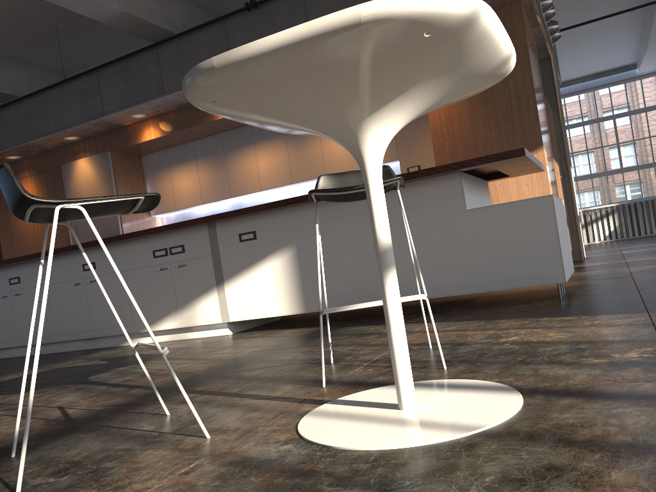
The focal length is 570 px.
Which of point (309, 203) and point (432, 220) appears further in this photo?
point (309, 203)

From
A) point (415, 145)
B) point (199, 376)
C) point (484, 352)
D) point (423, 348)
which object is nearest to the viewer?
point (484, 352)

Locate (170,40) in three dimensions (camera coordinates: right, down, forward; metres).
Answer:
(-2.09, -2.52, 6.54)

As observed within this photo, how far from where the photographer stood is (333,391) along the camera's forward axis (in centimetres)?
196

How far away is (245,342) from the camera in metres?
3.88

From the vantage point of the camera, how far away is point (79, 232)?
8043 mm

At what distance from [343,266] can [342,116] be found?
2667 mm

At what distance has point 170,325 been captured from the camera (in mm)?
4797

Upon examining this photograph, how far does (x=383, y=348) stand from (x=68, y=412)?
1.38 metres

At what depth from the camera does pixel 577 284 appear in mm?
4403

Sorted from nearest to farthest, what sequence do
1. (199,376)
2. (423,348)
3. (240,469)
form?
1. (240,469)
2. (423,348)
3. (199,376)

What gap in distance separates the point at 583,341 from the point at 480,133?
391 cm

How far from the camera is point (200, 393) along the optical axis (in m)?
2.30

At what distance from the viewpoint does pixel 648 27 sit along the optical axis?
9659 mm

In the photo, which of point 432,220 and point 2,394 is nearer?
point 2,394

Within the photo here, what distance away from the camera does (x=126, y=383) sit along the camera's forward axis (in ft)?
9.39

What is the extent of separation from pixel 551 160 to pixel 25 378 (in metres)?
5.58

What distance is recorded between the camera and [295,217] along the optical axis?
13.9ft

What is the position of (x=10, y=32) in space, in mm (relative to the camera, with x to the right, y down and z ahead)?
(-4340, -2862, 7203)

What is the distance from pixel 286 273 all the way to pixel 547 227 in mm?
1906

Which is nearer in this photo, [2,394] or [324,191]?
[324,191]

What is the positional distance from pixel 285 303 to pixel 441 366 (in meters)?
2.36

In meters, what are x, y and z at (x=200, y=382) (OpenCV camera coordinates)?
(-0.68, 0.56, 2.55)
